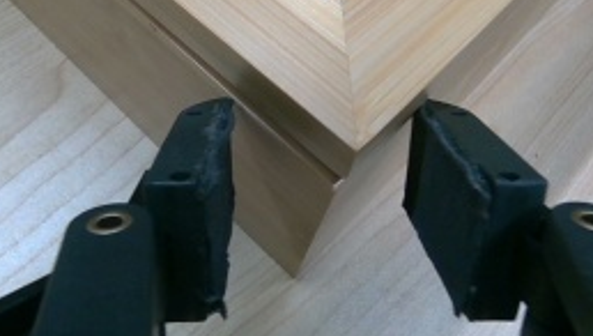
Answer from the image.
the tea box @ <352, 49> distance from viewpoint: 0.099 meters
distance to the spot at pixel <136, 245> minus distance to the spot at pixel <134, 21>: -0.048 meters
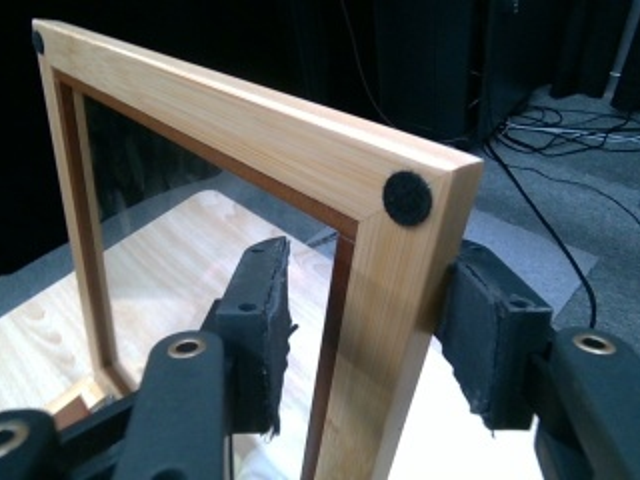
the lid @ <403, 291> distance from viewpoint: 0.079 meters
